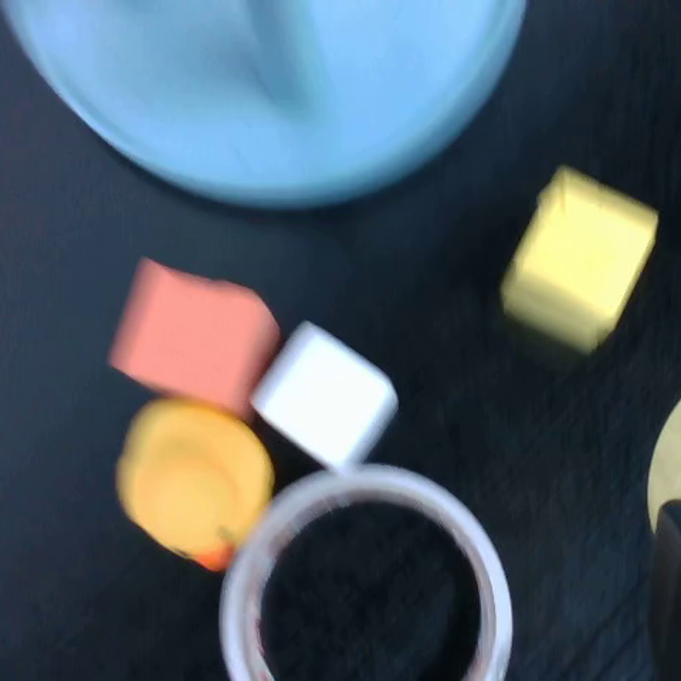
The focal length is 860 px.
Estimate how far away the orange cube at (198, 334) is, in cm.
29.4
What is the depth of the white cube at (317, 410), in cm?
29.7
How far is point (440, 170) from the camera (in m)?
0.335
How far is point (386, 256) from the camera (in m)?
0.328
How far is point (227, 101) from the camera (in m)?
0.333
